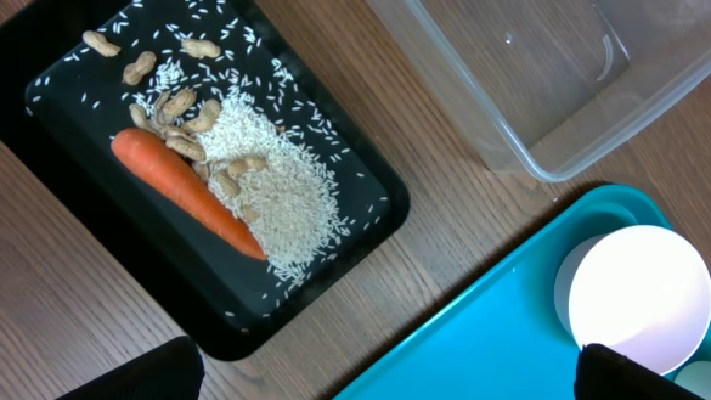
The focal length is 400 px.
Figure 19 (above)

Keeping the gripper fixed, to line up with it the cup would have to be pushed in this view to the left.
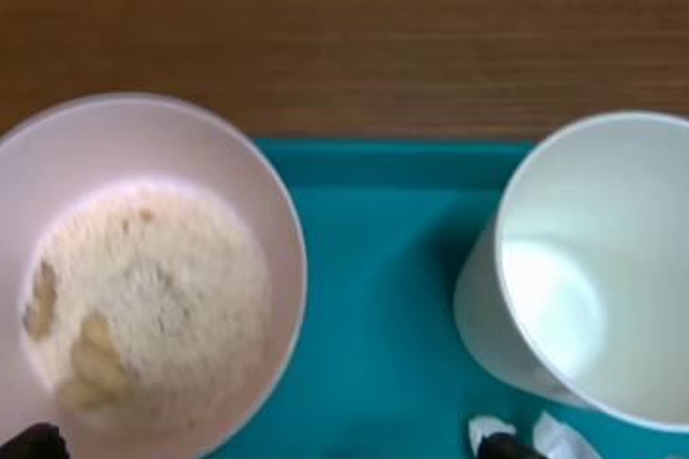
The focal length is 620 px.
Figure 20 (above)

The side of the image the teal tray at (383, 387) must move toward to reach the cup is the right.
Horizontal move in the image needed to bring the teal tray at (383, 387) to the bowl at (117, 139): left.
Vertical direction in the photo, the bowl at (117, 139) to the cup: down.
